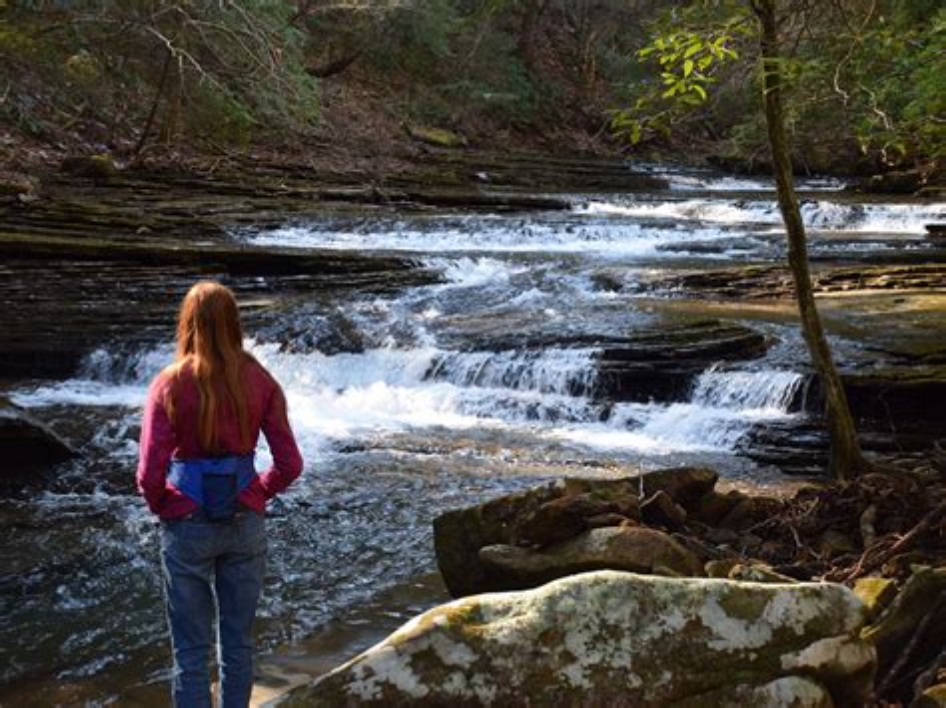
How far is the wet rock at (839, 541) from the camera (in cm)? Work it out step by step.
Endpoints: (819, 543), (859, 546)
Real size ~ 21.1 cm
Size in the image = sqrt((859 - 819)**2 + (546 - 543)**2) = 40 px
Focal length ~ 1110 px
Depth = focal length * real size / size in the image = 1110 * 21.1 / 40 = 585.5 cm
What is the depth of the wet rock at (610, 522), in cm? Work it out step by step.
Endpoints: (588, 526), (637, 522)
Real size ~ 25.8 cm
Size in the image = sqrt((637 - 588)**2 + (526 - 522)**2) = 49 px
Depth = focal length * real size / size in the image = 1110 * 25.8 / 49 = 584.4 cm
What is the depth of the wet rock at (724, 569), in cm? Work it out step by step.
Endpoints: (704, 566), (740, 563)
Real size ~ 16.9 cm
Size in the image = sqrt((740 - 704)**2 + (566 - 563)**2) = 36 px
Depth = focal length * real size / size in the image = 1110 * 16.9 / 36 = 521.1 cm
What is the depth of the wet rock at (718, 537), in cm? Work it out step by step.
Endpoints: (703, 534), (738, 539)
Real size ~ 19.2 cm
Size in the image = sqrt((738 - 703)**2 + (539 - 534)**2) = 35 px
Depth = focal length * real size / size in the image = 1110 * 19.2 / 35 = 608.9 cm
